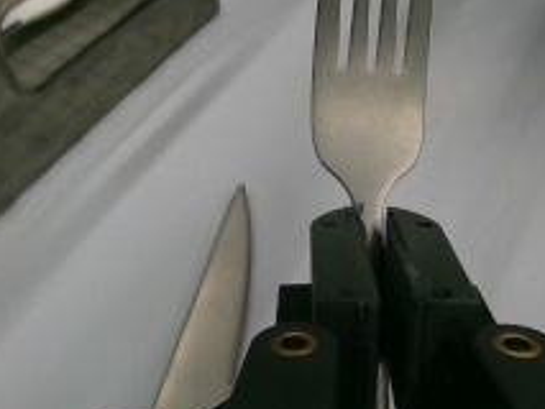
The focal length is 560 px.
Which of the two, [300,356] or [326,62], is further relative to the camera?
[326,62]

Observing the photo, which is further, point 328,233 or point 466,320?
point 328,233

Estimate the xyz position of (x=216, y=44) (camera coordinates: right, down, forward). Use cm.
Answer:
(-2.5, -7.2, 25.6)

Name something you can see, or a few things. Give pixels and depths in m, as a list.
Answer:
- fork (372,77): 0.121 m

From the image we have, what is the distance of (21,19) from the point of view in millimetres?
256

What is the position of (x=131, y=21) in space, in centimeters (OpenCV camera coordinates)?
(-5.3, -7.0, 21.9)

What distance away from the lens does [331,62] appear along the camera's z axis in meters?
0.122

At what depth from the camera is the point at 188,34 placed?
0.254 meters

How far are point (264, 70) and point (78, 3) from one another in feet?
0.318

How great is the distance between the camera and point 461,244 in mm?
188

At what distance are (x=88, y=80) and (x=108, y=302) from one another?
8.4 centimetres

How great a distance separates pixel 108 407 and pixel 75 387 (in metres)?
0.012

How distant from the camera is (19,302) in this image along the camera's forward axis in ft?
0.594

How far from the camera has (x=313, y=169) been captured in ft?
0.690

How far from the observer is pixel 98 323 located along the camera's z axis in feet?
0.576

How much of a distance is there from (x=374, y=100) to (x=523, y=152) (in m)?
0.123

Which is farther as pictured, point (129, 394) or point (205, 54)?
point (205, 54)

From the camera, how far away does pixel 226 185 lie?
207mm
